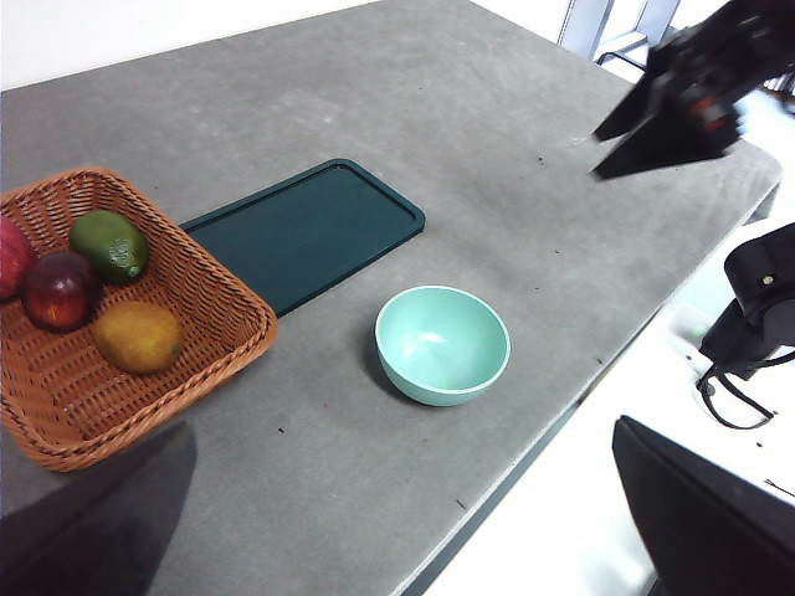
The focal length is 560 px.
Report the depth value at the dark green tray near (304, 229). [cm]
63.7 cm
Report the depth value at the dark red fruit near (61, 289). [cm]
45.9 cm
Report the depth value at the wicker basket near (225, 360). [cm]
43.4 cm
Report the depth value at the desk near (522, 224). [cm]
70.5 cm
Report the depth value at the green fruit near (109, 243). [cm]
50.0 cm
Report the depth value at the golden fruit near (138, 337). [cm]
44.5 cm
